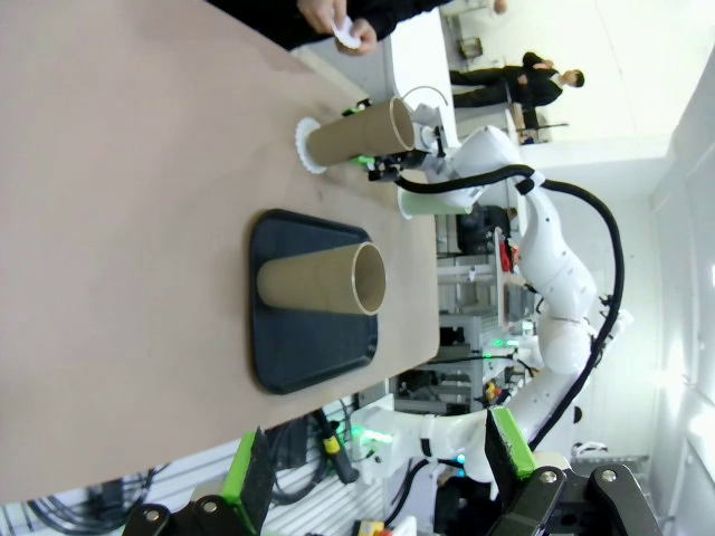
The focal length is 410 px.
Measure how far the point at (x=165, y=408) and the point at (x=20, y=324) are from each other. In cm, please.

18.8 cm

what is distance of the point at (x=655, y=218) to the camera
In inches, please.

143.3 in

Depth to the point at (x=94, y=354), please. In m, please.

0.329 m

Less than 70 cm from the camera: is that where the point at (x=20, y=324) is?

Yes

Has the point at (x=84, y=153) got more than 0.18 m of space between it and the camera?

Yes

